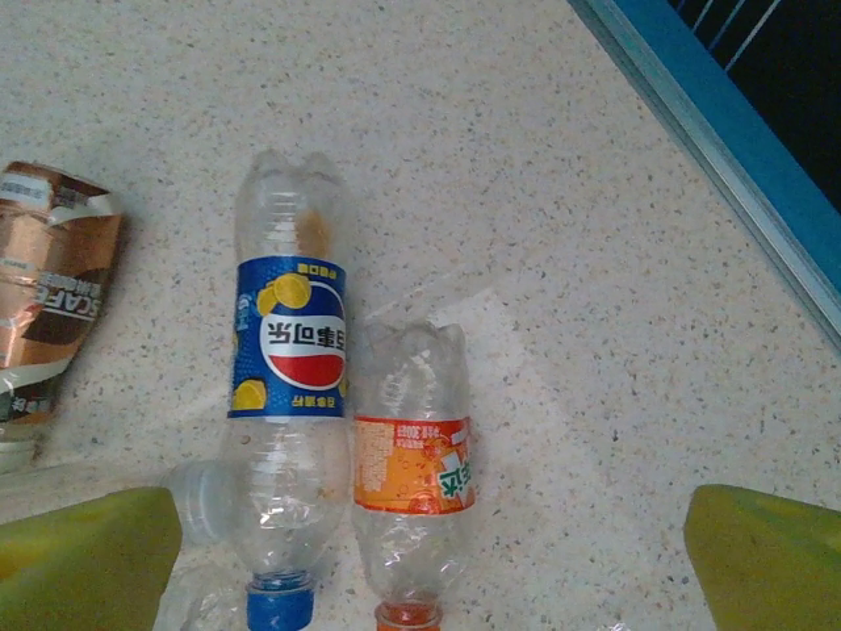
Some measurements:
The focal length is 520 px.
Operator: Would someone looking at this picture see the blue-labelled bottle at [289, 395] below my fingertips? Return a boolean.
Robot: false
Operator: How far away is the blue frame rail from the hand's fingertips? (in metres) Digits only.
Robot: 0.319
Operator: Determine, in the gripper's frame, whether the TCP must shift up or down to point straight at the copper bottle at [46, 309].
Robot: down
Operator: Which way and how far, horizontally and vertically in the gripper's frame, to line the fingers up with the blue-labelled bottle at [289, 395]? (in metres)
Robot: 0.063 to the left and 0.062 down
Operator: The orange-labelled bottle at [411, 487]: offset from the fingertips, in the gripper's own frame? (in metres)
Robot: 0.007 to the left, 0.093 down and 0.102 forward
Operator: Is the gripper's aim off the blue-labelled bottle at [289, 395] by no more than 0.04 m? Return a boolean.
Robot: false
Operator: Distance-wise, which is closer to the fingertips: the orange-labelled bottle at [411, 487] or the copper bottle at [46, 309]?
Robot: orange-labelled bottle
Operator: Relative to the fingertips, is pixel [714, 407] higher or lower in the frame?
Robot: higher
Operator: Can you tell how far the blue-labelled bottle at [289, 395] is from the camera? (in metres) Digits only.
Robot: 0.235
